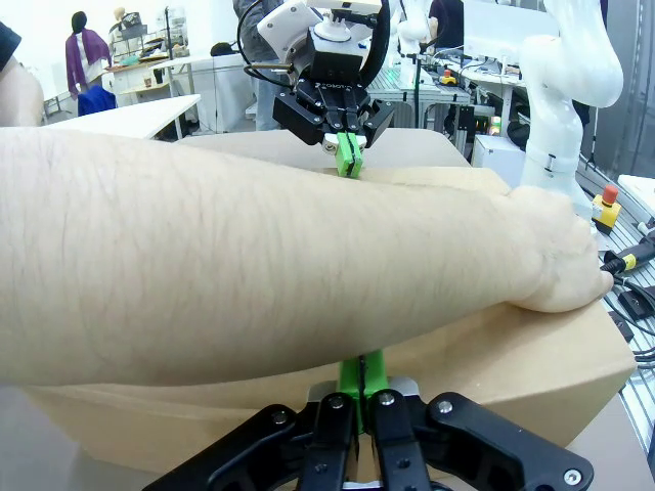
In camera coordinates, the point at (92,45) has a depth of 3.55 m.
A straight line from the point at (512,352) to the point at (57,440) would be 0.31 m long.
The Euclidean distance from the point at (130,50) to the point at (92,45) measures 0.81 m.
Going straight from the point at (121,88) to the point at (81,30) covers 1.04 m.
